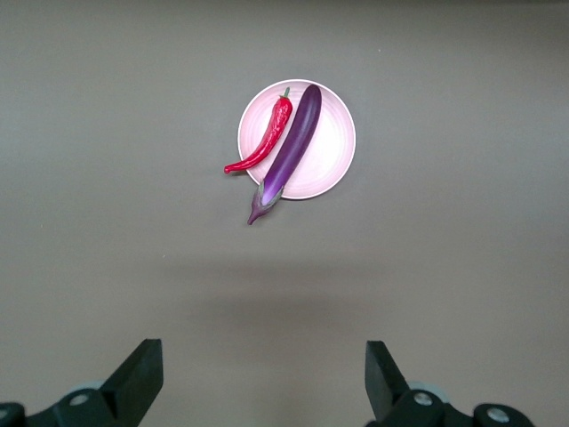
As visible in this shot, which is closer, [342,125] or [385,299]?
[342,125]

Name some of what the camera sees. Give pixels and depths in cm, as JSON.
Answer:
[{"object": "eggplant", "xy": [292, 147], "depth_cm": 55.8}]

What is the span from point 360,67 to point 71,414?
615 millimetres

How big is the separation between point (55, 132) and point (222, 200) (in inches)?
12.36

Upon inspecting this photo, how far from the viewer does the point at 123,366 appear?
12.4 centimetres

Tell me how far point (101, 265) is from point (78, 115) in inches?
10.52

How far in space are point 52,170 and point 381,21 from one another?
24.72 inches

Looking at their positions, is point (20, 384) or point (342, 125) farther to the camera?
point (20, 384)

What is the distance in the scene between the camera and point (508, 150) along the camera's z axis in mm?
603

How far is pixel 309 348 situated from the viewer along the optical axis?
635mm

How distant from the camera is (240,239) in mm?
616

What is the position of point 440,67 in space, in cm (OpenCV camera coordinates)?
(26.5, -26.0, 59.1)

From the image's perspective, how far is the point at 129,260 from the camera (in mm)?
618

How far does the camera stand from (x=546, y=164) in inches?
23.84

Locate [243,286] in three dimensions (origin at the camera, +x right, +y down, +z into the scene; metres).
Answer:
(-0.080, 0.126, 0.624)

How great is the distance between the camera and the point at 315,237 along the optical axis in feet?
2.02

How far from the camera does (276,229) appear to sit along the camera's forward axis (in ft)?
2.02
